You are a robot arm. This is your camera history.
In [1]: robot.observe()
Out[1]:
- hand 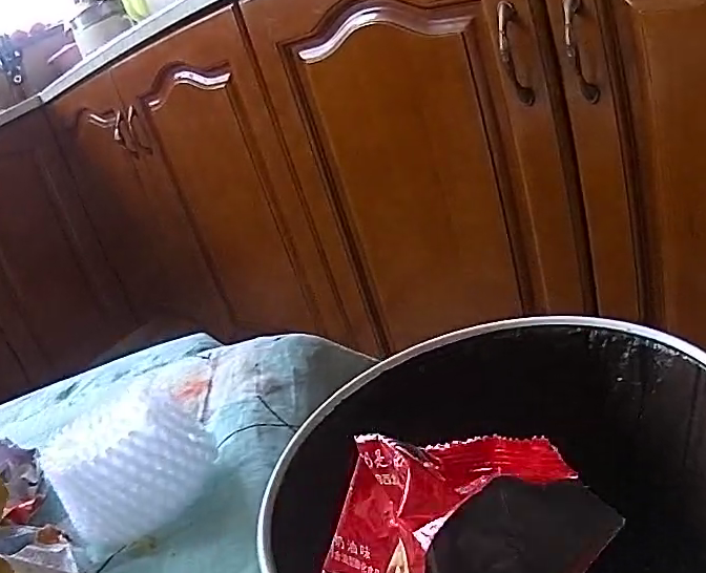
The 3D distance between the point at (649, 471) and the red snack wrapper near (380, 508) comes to 20.4cm.
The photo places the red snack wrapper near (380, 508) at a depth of 14.6cm.
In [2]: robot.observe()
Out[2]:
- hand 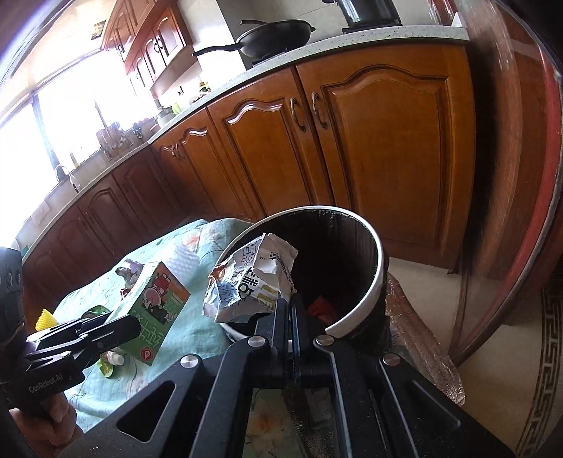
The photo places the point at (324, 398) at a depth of 29.3cm.
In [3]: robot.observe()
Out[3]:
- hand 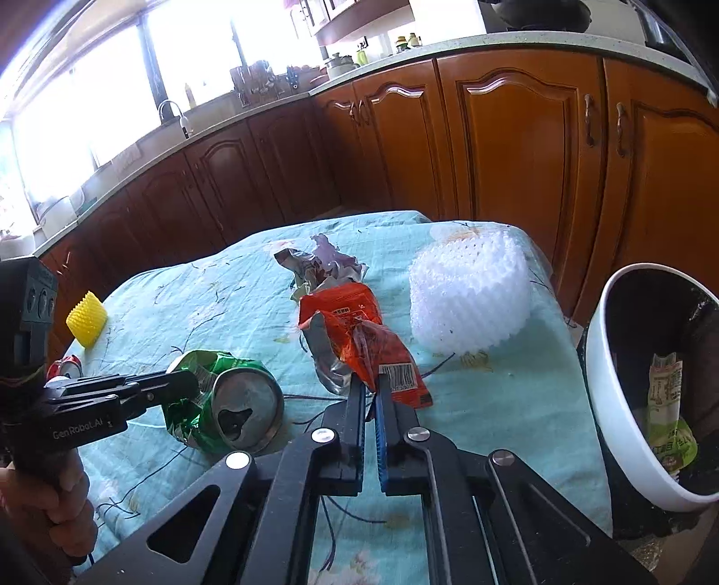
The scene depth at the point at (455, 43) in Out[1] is 67.3cm.
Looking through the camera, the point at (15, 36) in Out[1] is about 176.6cm away.
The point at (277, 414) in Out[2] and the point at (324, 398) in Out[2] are 16.2cm apart.
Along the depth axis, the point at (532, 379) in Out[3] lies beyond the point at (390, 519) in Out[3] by 3.2cm.
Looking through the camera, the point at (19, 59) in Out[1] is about 177.3cm away.
